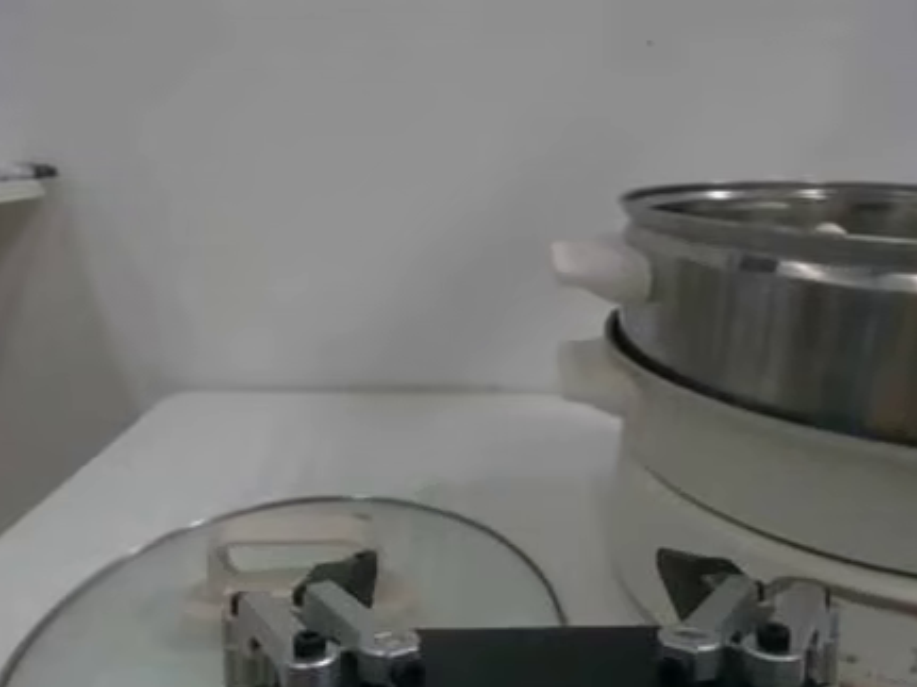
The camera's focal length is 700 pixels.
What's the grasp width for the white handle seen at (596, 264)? Around 4.6 cm, I'd say.
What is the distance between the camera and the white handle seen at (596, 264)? 33.9 cm from the camera.
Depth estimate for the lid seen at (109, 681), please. 34.5 cm from the camera.
